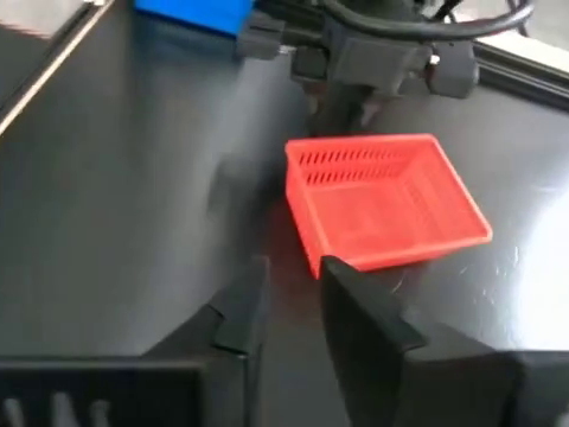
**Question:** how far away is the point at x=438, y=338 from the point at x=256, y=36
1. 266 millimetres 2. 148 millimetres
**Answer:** 1.

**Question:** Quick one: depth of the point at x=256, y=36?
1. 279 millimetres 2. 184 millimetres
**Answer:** 1.

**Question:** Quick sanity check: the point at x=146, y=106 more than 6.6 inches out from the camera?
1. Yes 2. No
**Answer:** 1.

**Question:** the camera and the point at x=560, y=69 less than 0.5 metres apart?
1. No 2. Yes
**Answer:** 1.

